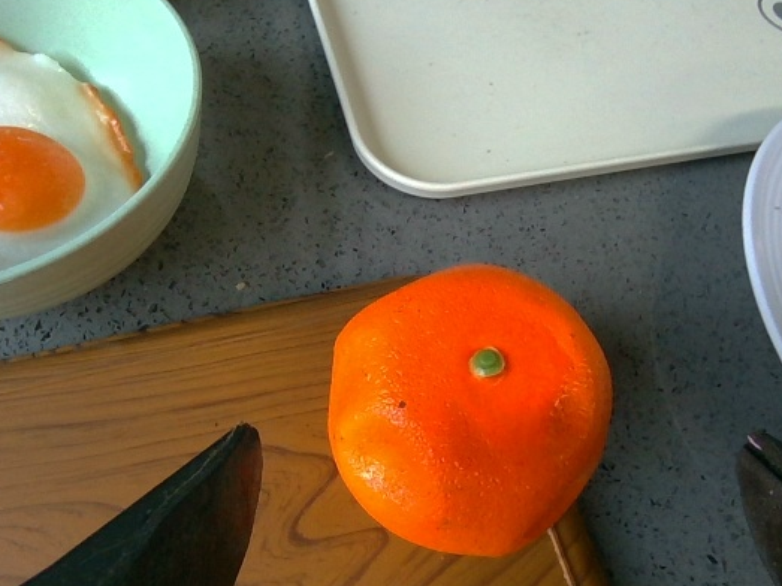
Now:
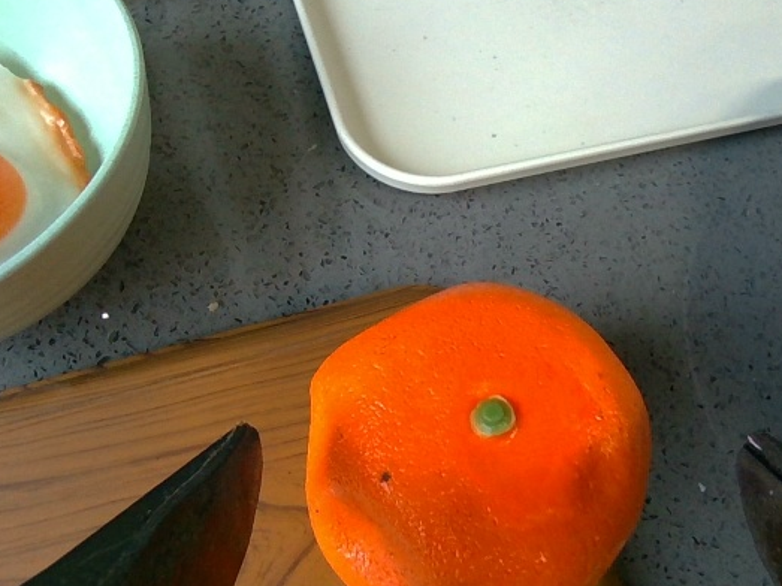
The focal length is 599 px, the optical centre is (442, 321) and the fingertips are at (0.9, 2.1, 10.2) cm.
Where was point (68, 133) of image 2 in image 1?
[119, 131]
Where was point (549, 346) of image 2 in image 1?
[532, 311]
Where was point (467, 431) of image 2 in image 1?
[467, 373]
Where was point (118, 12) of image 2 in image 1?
[180, 33]
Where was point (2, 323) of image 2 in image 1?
[57, 292]
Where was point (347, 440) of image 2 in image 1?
[371, 377]
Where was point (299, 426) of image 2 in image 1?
[316, 387]
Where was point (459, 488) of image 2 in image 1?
[459, 416]
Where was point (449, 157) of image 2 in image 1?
[449, 168]
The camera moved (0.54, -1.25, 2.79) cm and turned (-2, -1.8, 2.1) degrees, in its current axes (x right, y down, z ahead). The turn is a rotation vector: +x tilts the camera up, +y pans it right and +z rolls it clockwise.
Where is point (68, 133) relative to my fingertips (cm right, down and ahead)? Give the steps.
In image 1: (119, 131)
Lens distortion: small
Without the rotation = (119, 131) rotated by (2, 1.8, -2.1) degrees = (132, 123)
Shift in x = 132 - 68 = 64 px
Pixels from centre = 132 - 442 = -310 px
Depth = (focal length · move right - pixels from centre · move ahead) / shift = (599 · 0.54 - (-310) · 2.79) / 64 = (323.46 - (-864.9)) / 64 = 1188.36 / 64 = 18.6 cm
Right of the camera ≈ -11.8 cm
Down from the camera ≈ -5.9 cm
Offset = (right, down, depth) - fingertips = (-11.8, -5.9, 18.6) - (0.9, 2.1, 10.2) = (-12.7, -8.0, 8.4) cm
Between the fingers? no
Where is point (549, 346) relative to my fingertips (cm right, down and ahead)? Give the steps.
In image 1: (532, 311)
Lens distortion: small
Without the rotation = (532, 311) rotated by (2, 1.8, -2.1) degrees = (551, 286)
Shift in y = 286 - 346 = -60 px
Pixels from centre = 286 - 321 = -35 px
Depth = (focal length · move down - pixels from centre · move ahead) / shift = (599 · (-1.25) - (-35) · 2.79) / (-60) = (-748.75 - (-97.65)) / (-60) = -651.1 / (-60) = 10.9 cm
Right of the camera = (x - centre x) · depth / focal length = (549 - 442) · 10.9 / 599 = 1.9 cm
Down from the camera = (y - centre y) · depth / focal length = (346 - 321) · 10.9 / 599 = 0.5 cm
Offset = (right, down, depth) - fingertips = (1.9, 0.5, 10.9) - (0.9, 2.1, 10.2) = (1.0, -1.6, 0.7) cm
Between the fingers? maybe
